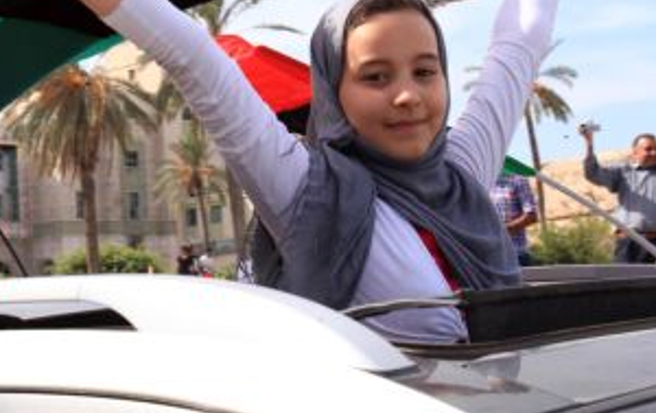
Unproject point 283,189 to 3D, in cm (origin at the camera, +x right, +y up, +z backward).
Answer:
(-8, 3, -234)

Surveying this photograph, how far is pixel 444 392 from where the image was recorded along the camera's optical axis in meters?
1.41

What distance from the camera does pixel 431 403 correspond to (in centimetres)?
135

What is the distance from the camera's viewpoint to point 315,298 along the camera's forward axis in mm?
2225

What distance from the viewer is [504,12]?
122 inches

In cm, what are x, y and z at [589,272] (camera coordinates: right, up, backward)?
(56, -14, -288)

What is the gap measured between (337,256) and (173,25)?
0.50 m

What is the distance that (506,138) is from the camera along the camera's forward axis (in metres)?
2.92

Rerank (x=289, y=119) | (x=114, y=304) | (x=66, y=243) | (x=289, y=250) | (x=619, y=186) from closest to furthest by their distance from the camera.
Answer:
(x=114, y=304) → (x=289, y=250) → (x=289, y=119) → (x=619, y=186) → (x=66, y=243)

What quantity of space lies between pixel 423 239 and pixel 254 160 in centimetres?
33

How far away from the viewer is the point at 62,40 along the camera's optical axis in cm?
347

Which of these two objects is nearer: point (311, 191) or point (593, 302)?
point (593, 302)

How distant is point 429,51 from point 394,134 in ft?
0.58

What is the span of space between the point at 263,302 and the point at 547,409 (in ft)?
1.31

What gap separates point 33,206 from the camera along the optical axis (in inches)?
2746

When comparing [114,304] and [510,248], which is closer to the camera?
[114,304]

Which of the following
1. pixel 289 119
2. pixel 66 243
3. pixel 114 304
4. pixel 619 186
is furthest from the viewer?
pixel 66 243

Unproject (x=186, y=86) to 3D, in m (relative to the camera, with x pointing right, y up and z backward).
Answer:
(-0.25, 0.21, -2.31)

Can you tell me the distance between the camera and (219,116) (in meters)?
2.28

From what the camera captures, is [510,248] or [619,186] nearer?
[510,248]

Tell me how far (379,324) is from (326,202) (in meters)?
0.36

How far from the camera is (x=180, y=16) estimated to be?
233 cm

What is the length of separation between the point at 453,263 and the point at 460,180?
0.24m
